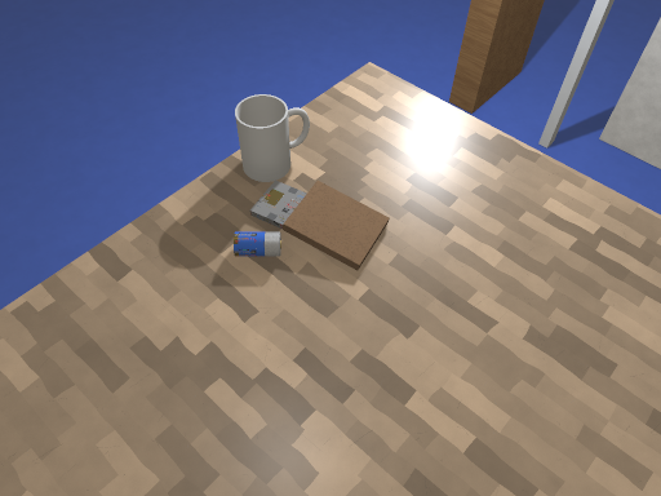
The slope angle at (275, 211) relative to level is 0 degrees.
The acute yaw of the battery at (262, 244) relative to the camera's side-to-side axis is 0 degrees.
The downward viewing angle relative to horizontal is 52 degrees.
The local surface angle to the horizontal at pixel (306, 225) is 8 degrees.
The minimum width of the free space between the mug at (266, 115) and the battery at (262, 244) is 11.6 cm.
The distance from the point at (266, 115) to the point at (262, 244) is 21.8 cm.
